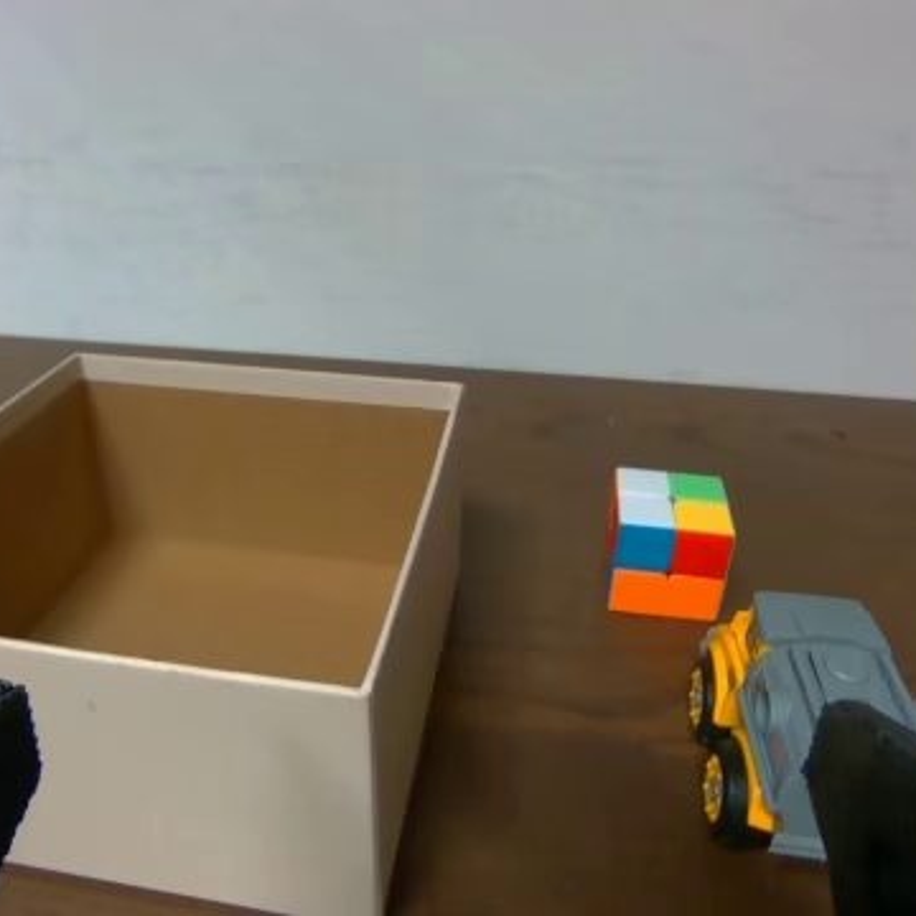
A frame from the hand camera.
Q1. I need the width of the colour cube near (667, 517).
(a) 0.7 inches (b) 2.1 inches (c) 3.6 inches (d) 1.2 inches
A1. (b) 2.1 inches

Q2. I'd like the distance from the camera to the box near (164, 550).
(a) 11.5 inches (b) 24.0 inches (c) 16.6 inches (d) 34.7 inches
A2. (c) 16.6 inches

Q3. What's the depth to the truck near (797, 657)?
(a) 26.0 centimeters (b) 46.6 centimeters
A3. (a) 26.0 centimeters

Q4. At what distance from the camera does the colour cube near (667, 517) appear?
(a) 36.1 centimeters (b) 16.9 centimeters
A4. (a) 36.1 centimeters

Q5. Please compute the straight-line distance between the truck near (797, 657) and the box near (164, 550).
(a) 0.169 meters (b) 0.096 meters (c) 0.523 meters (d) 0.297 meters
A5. (d) 0.297 meters

